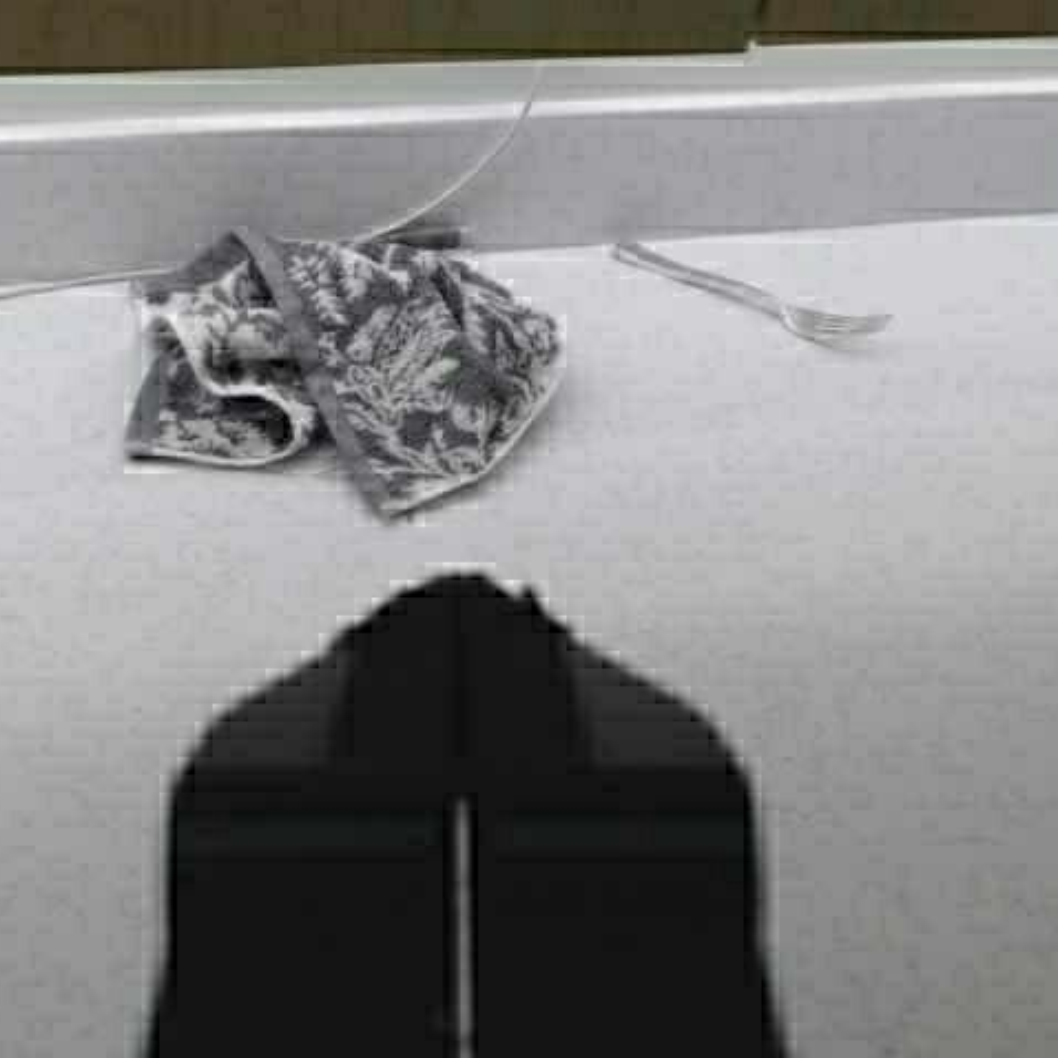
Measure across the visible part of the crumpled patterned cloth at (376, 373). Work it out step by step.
Physical size: about 21.1 cm
Edges: (139, 318), (538, 411)
Size in pixels = sqrt((538 - 139)^2 + (411 - 318)^2) = 410 px
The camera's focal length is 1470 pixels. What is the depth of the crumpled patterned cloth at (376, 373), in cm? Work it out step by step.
Depth = focal length * physical size / size in pixels = 1470 * 21.1 / 410 = 75.7 cm
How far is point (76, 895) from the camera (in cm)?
56.5
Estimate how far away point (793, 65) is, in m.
0.849
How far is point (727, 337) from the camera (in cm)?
83.0
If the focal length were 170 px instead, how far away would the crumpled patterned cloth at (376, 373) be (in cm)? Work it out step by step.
Depth = focal length * physical size / size in pixels = 170 * 21.1 / 410 = 8.7 cm
